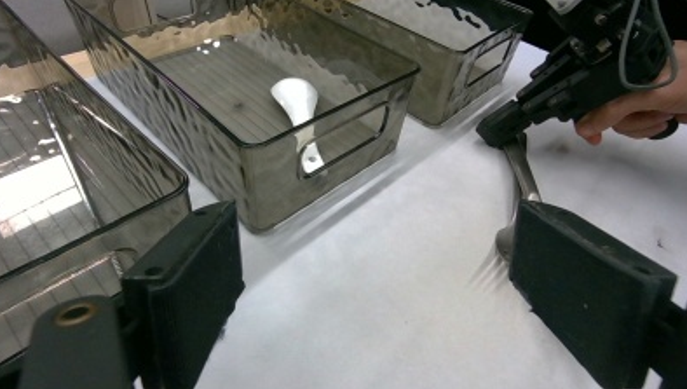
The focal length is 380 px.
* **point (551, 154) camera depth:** 0.346 metres
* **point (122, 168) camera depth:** 0.254 metres
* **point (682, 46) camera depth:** 0.271 metres
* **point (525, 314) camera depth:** 0.229 metres
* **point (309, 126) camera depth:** 0.214 metres
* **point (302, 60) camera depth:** 0.365 metres
